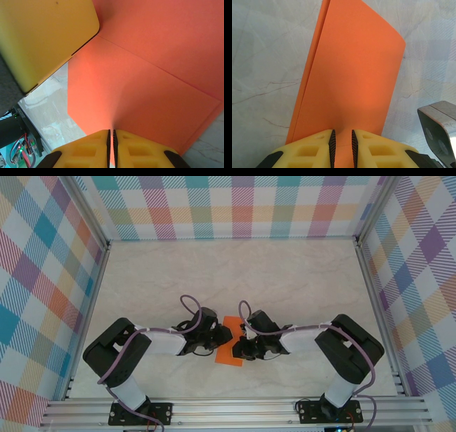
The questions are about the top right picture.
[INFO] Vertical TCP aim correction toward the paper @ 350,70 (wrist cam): Up
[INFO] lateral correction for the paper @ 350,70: Right 0.5 centimetres
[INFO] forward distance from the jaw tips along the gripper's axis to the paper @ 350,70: 2.2 centimetres
